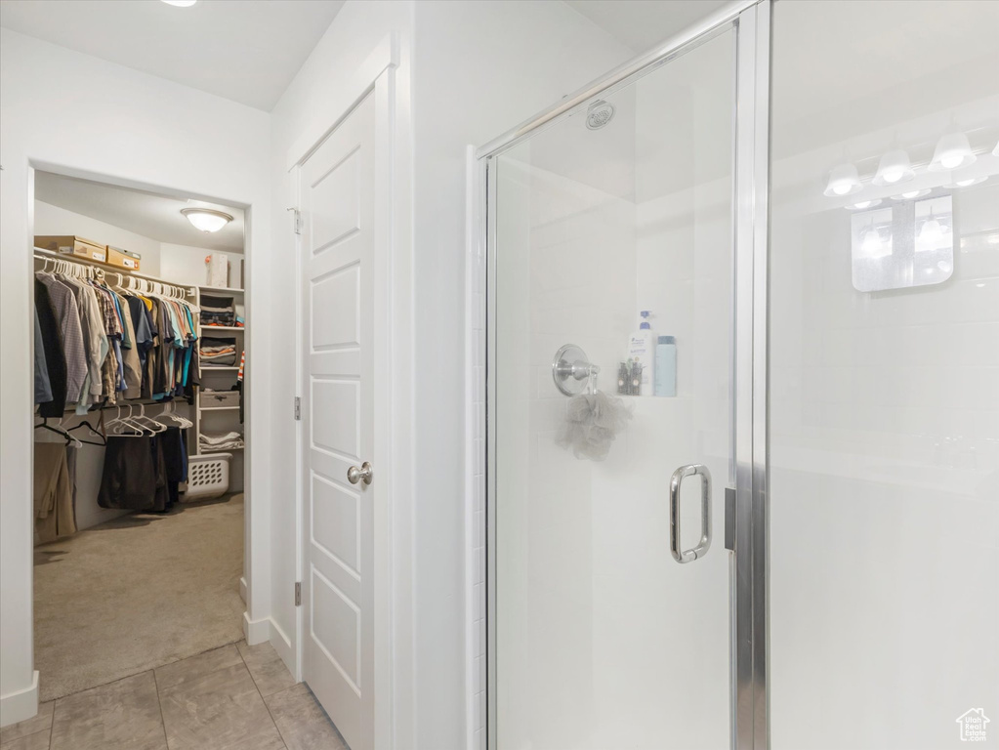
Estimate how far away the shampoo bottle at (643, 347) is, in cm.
122.0
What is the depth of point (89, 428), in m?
4.129
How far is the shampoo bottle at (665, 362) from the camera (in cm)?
116.7
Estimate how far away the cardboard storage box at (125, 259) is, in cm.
410.2
